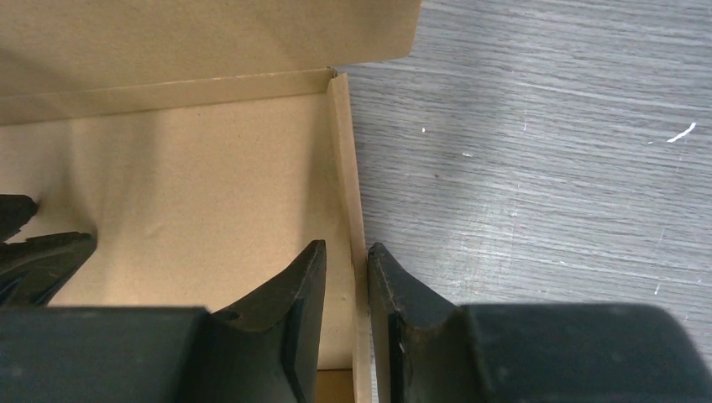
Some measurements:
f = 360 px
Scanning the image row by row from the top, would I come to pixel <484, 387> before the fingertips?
No.

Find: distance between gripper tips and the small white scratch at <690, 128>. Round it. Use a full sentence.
The straight-line distance between the gripper tips and the small white scratch at <690, 128> is 6 in.

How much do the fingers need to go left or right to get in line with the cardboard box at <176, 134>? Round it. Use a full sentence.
Centering the tool tip on the cardboard box calls for a sideways translation of 3 in left.

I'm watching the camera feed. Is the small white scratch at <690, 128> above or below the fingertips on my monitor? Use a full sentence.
In the photo, the small white scratch at <690, 128> is above the fingertips.

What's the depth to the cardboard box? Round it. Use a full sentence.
In this image, the depth of the cardboard box is roughly 6 in.

